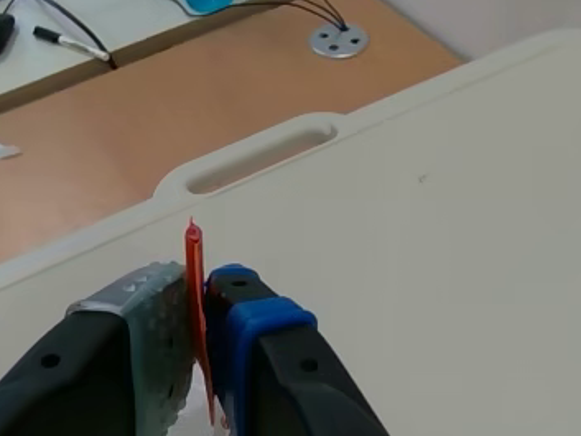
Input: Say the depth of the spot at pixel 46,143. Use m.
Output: 0.766 m
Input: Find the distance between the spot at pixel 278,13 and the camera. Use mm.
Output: 917 mm
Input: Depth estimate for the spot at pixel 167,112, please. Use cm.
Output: 79.1 cm
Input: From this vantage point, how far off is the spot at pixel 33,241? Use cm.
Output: 66.6 cm
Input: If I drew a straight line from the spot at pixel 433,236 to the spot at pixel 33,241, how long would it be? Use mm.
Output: 468 mm
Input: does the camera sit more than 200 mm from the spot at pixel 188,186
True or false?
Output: True
